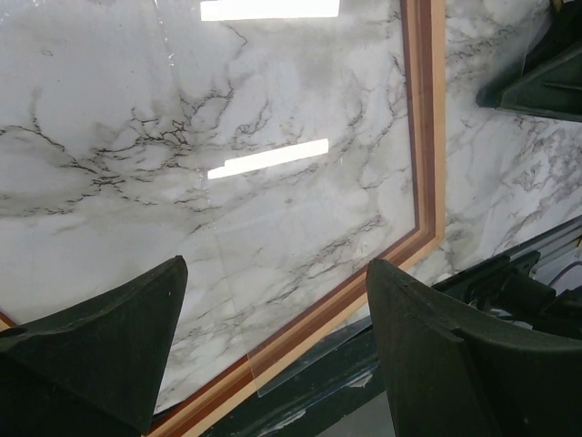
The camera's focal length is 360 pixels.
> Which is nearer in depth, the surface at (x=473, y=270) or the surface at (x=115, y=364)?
The surface at (x=115, y=364)
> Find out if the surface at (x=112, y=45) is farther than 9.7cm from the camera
Yes
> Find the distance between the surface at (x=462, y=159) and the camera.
35.7cm
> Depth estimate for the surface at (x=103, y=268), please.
19.7cm
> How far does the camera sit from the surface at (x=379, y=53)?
24.5cm
